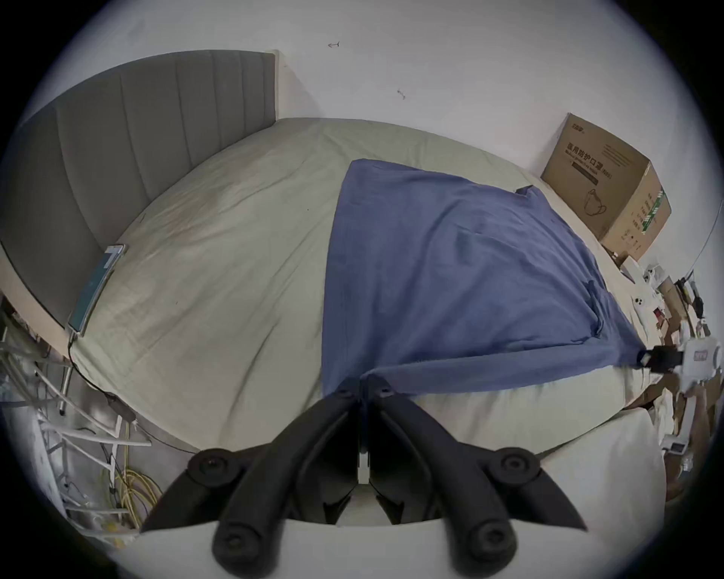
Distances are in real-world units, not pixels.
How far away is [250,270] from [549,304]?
38.1 cm

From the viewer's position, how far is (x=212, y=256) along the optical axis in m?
0.215

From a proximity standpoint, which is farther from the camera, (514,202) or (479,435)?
(514,202)

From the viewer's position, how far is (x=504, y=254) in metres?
0.269

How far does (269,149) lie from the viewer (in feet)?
1.464

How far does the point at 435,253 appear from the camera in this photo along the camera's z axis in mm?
251

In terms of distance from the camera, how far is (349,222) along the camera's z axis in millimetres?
271

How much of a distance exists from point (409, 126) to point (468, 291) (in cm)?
100.4

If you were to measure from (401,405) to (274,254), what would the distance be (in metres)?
0.207

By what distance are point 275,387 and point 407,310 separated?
5.25 inches

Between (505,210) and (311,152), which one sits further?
(311,152)

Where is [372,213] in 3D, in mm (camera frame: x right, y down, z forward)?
(14, -108, 288)

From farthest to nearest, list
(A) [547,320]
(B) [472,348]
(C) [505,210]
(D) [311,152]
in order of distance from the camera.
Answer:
(D) [311,152] > (C) [505,210] > (A) [547,320] > (B) [472,348]

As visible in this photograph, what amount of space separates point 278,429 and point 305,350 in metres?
0.068

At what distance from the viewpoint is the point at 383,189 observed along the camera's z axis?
33.2 centimetres

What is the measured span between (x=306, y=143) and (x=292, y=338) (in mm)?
556

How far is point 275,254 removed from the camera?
22.7 centimetres

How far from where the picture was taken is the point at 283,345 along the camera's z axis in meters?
0.167

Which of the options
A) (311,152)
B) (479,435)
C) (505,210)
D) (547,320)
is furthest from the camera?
(311,152)

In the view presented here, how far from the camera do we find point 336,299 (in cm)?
19.9

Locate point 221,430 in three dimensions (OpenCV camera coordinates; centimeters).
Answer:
(-10.6, 10.6, 11.5)

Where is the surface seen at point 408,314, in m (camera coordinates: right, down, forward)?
(0.043, 0.022, 0.195)

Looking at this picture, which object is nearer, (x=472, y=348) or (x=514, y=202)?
(x=472, y=348)
